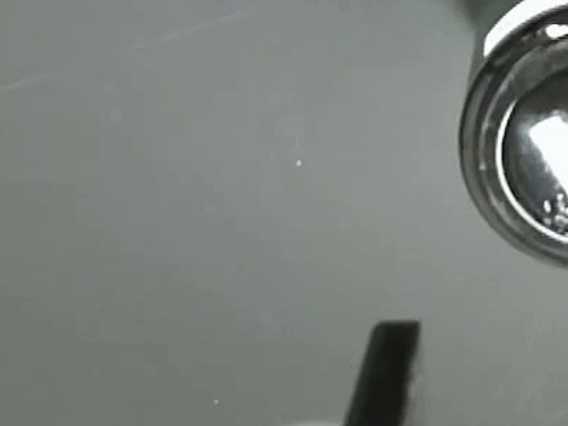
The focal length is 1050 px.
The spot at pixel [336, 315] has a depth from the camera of 39.2cm.
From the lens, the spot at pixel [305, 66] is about 35.1cm away.
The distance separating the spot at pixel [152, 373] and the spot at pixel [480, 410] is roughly 12.7cm.
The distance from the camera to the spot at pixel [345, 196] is 36.9cm.
